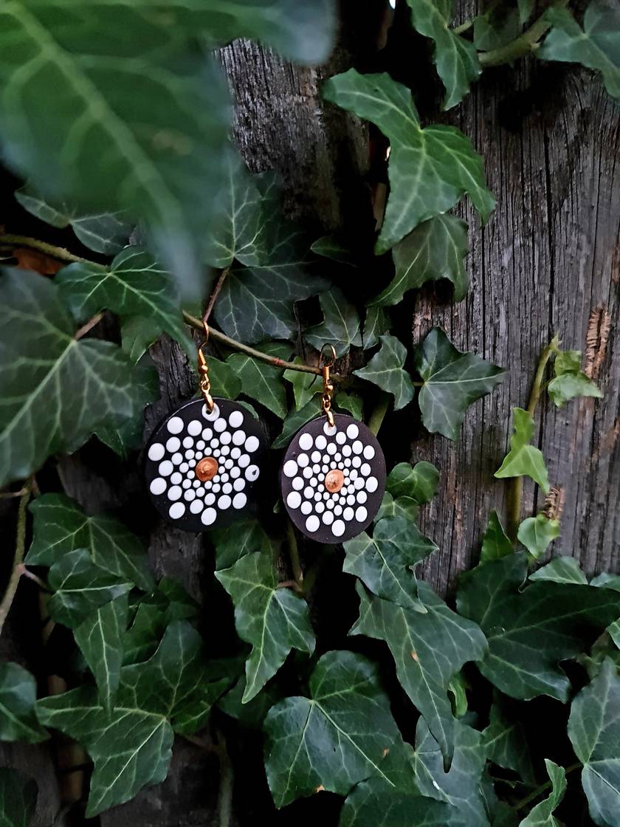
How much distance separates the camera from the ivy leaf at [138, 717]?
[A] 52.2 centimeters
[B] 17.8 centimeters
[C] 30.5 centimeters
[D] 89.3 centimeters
[C]
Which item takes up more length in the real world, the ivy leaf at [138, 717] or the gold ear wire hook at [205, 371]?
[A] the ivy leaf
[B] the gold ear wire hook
[A]
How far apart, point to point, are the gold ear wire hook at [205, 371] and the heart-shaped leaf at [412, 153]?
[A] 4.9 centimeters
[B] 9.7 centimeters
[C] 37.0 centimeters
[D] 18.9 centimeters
[B]
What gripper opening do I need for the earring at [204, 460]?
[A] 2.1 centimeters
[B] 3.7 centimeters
[B]
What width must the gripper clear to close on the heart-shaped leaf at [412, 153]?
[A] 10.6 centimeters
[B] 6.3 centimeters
[B]
